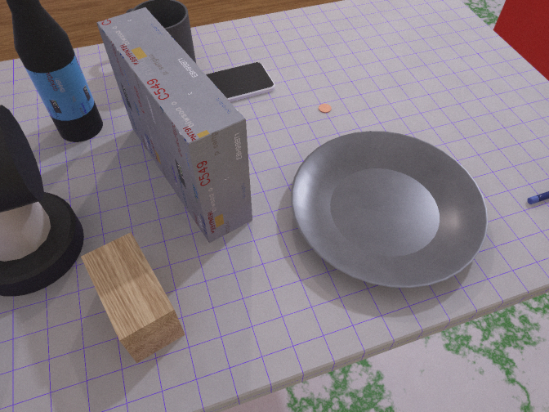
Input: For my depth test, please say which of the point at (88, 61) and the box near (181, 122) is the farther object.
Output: the point at (88, 61)
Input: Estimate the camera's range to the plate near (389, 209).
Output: 55.8 centimeters
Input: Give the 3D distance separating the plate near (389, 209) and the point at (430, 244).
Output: 6.5 centimeters
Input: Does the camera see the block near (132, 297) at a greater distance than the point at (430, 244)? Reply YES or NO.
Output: NO
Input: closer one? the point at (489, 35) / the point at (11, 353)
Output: the point at (11, 353)
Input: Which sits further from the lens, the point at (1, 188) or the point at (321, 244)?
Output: the point at (321, 244)
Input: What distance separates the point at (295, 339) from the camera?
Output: 46.4 centimeters
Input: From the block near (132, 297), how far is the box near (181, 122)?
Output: 16.9 centimeters
